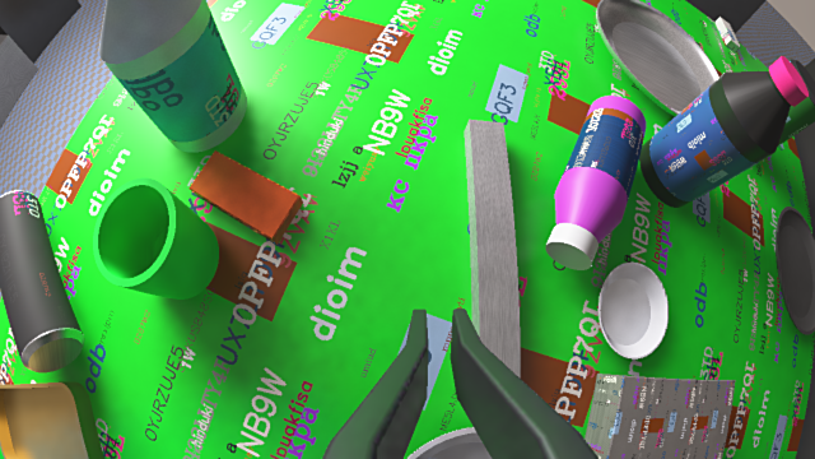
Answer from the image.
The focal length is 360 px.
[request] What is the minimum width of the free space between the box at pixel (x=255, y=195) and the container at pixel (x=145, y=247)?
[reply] Around 0.01 m
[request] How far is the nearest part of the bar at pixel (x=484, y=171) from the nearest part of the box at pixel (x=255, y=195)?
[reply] Around 0.10 m
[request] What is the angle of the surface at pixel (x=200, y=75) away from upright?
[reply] Around 0 deg
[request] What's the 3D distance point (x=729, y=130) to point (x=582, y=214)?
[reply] Around 0.12 m
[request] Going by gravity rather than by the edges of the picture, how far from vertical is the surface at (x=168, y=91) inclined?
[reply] Around 0 deg
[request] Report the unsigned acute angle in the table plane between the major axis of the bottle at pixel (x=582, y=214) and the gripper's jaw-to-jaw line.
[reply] Around 59 deg
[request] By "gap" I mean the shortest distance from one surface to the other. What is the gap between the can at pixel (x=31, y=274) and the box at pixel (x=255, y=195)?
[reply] Around 0.12 m
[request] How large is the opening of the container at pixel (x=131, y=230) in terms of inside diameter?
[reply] Around 0.05 m
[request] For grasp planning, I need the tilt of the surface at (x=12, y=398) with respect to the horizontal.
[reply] Around 0 deg
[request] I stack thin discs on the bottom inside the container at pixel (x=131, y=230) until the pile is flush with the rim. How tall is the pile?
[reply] Around 0.05 m
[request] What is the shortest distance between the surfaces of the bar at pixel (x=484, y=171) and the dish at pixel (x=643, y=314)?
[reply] Around 0.06 m
